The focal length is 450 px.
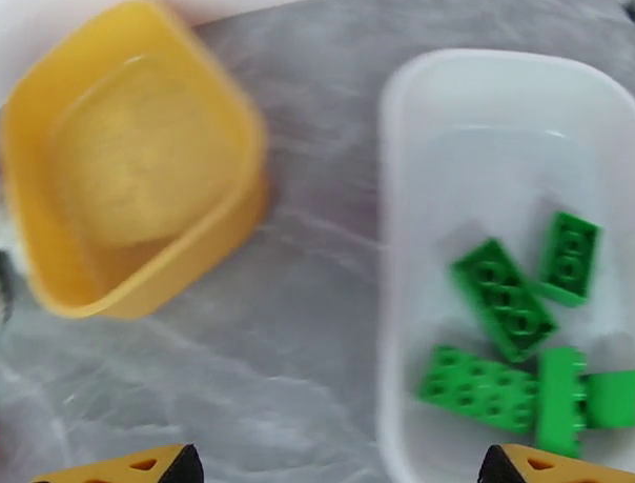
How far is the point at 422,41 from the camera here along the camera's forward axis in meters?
0.316

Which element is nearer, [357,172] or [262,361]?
[262,361]

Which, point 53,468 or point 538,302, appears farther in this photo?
point 53,468

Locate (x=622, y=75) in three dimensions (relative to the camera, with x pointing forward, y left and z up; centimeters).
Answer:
(28.5, -25.7, 14.3)

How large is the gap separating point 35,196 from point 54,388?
0.454 ft

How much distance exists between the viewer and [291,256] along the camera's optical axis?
0.881ft

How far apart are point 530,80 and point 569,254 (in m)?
0.107

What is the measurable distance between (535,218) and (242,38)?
27.0cm

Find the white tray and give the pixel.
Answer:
(409,243)

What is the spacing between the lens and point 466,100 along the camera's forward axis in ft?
0.837

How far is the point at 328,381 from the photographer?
0.240 metres

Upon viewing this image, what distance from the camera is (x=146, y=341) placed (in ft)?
0.862

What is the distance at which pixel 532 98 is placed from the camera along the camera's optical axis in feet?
0.809

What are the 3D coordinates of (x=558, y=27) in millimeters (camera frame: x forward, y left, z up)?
(310, -209, 189)

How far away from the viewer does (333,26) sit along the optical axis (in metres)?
0.333

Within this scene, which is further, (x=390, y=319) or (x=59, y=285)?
(x=59, y=285)

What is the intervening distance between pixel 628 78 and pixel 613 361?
23.9 cm

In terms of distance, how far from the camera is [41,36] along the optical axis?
316mm

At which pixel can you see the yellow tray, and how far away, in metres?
[132,160], 0.310 metres
